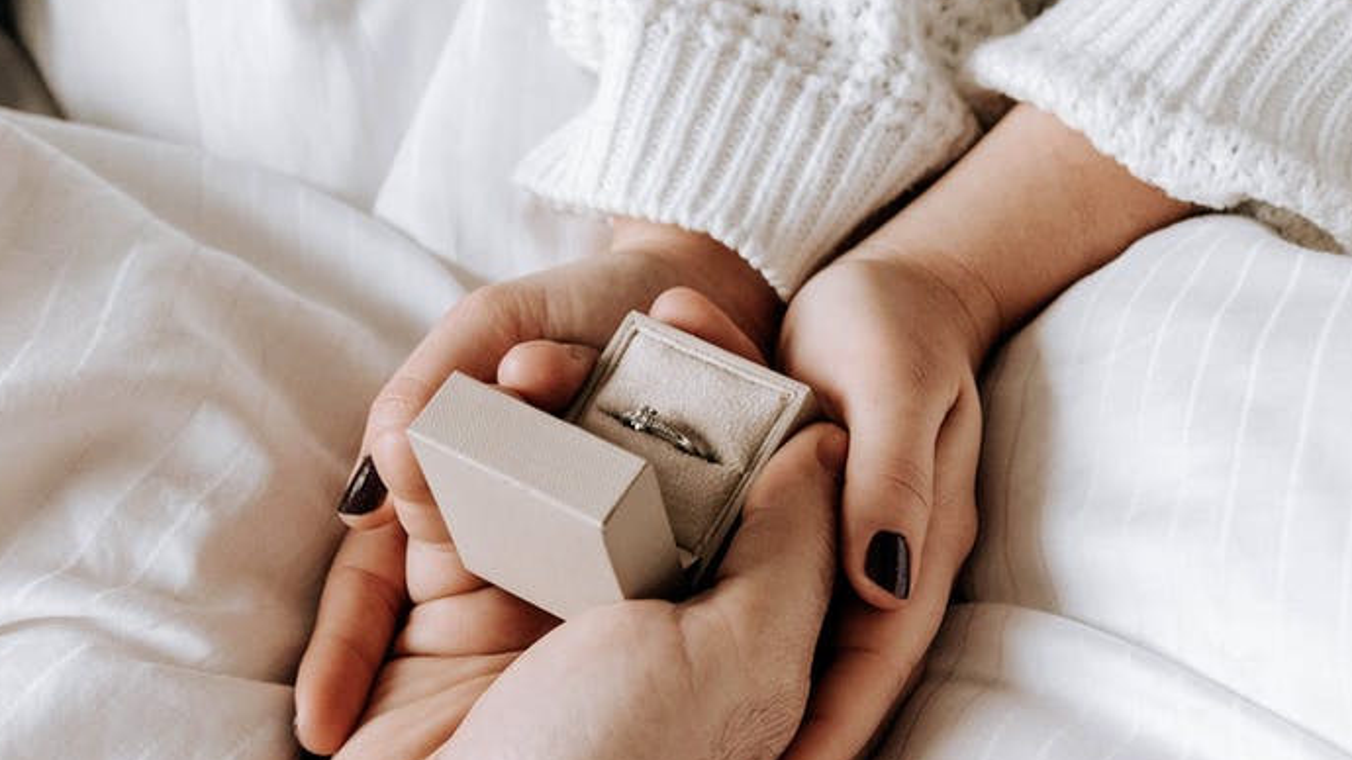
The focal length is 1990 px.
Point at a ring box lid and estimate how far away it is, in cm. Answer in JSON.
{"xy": [543, 502], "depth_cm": 41.4}
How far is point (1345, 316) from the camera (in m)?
0.476
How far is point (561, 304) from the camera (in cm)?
54.3
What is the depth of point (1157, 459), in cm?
48.1
